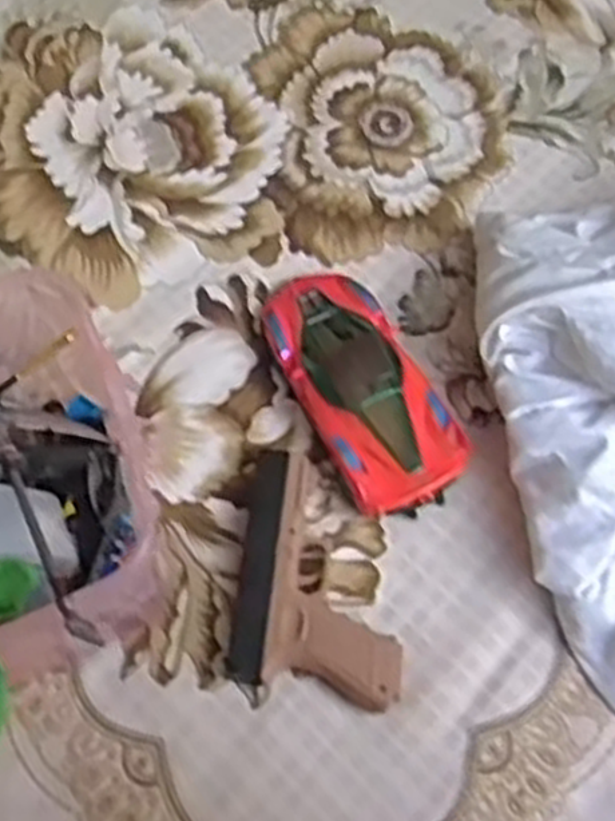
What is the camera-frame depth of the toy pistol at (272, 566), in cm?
64.1
